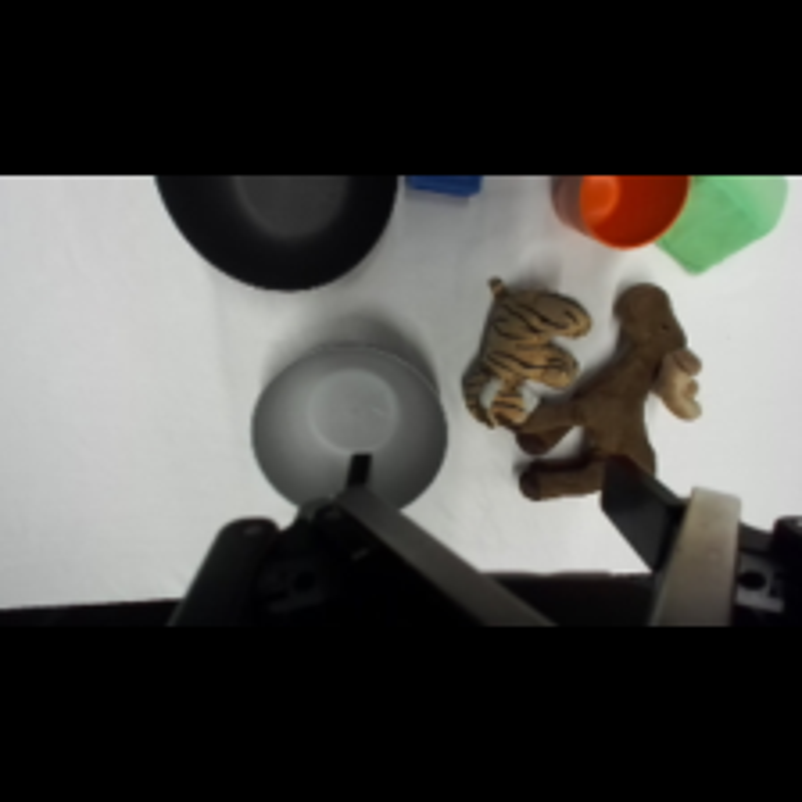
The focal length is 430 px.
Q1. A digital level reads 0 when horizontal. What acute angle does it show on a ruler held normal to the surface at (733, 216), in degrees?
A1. about 53 deg

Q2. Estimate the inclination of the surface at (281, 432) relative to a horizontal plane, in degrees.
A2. about 54 deg

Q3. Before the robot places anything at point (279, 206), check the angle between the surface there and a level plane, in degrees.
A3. about 2 deg

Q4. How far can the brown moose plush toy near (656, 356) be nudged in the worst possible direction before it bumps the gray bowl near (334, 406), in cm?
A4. about 7.5 cm

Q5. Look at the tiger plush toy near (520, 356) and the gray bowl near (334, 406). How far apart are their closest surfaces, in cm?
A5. about 2.3 cm

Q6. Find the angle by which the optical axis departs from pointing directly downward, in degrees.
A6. about 20 deg

